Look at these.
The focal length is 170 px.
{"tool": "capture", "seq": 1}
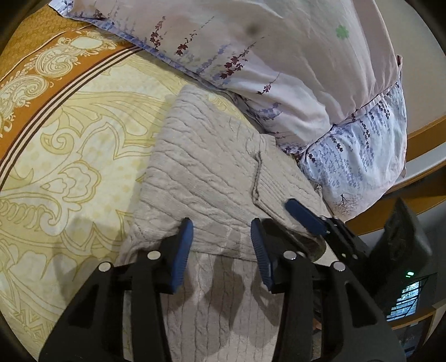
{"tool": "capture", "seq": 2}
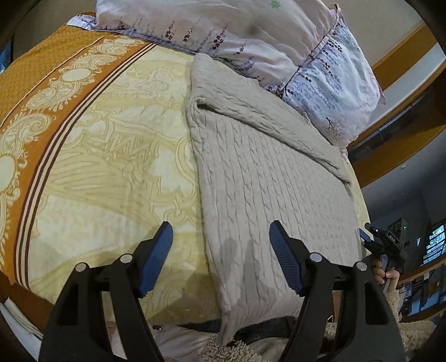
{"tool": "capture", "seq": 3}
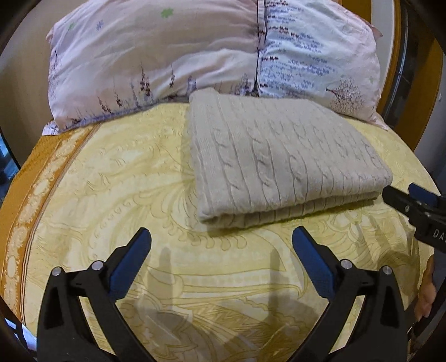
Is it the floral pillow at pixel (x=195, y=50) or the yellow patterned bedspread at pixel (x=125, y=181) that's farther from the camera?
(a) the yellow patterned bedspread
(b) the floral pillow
(b)
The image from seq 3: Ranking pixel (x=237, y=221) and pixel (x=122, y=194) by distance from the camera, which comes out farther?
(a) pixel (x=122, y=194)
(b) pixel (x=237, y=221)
(a)
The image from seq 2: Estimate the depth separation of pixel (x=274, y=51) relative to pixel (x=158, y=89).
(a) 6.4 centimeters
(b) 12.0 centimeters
(b)
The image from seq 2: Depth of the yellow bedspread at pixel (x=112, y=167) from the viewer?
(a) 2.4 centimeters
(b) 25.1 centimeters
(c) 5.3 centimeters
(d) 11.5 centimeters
(d)
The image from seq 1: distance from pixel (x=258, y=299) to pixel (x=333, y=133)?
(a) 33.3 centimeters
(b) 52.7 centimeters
(a)
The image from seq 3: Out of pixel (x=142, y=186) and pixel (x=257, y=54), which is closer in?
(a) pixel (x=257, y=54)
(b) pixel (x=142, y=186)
(b)
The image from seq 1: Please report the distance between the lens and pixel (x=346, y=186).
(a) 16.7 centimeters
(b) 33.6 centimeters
(b)
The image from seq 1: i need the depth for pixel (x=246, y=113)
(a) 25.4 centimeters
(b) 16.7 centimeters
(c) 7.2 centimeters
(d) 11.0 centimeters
(a)
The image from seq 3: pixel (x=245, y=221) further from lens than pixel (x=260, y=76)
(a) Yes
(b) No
(b)
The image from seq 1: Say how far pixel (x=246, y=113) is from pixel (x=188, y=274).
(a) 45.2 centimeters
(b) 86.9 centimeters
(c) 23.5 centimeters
(c)
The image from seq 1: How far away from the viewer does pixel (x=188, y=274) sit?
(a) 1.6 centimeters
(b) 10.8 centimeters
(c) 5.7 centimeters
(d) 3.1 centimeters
(b)
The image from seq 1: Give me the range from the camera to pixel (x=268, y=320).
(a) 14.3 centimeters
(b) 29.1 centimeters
(a)
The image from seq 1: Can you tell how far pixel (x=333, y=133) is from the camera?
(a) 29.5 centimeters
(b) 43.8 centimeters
(a)
